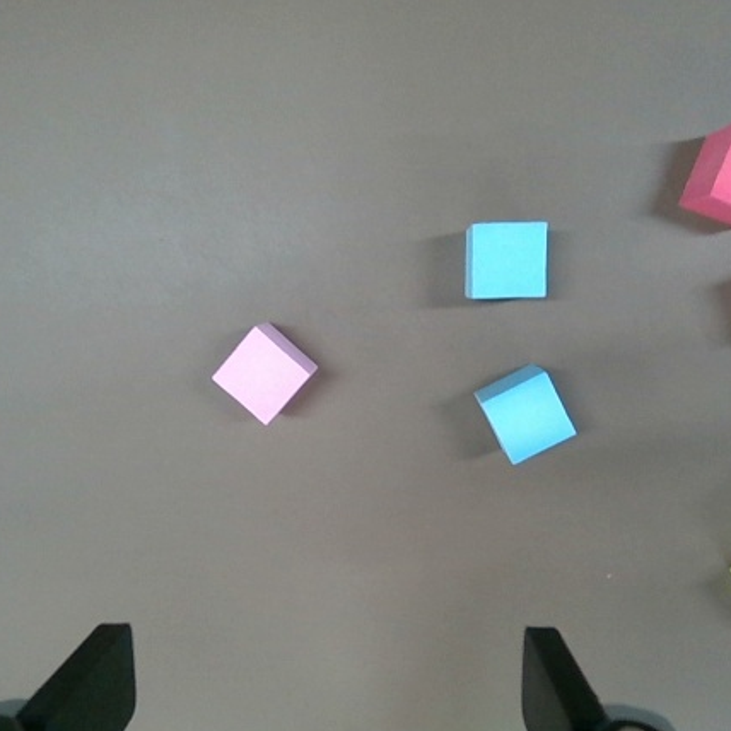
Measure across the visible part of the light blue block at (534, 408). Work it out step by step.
Real span ~ 6.2 cm
Endpoints: (492, 430), (559, 396)
Span in the image = sqrt((559 - 492)**2 + (430 - 396)**2) = 75 px
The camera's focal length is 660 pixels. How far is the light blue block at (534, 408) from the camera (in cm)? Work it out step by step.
Distance = focal length * real span / span in the image = 660 * 6.2 / 75 = 54.6 cm
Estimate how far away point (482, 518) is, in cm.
64.1
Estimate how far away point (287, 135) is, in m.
0.579
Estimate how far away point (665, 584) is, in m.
0.647
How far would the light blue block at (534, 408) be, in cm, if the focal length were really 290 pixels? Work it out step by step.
Distance = focal length * real span / span in the image = 290 * 6.2 / 75 = 24.0 cm
